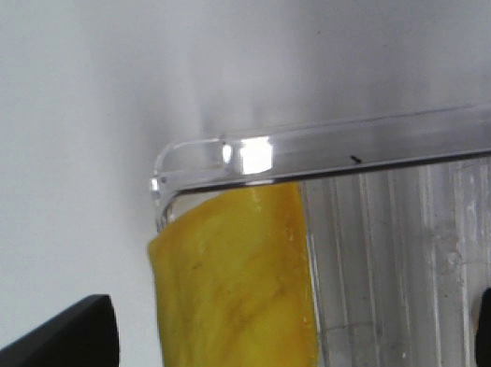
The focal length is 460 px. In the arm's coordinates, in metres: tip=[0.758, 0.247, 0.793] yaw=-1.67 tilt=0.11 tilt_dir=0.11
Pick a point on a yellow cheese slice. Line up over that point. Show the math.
Yellow cheese slice: pixel (231, 266)
Where the gripper would land: (298, 251)
Error right in the picture ≈ -0.023 m
Error up in the picture ≈ 0.001 m
Picture right, in the arm's axes = (cos(yaw), sin(yaw)) = (cos(-1.67), sin(-1.67)) = (-0.099, -0.995)
Picture up, in the arm's axes = (-sin(yaw), cos(yaw)) = (0.995, -0.099)
Move = error right * picture right + error up * picture up = -0.023 * (-0.099, -0.995) + 0.001 * (0.995, -0.099) = (0.003, 0.023) m
Goal = tip + move = (0.758, 0.247) + (0.003, 0.023) = (0.761, 0.270) m
Distance to move = sqrt(0.003^2 + 0.023^2) = 0.023 m
Lined up already (within 0.02 m)? 0.023 >= 0.02, so no
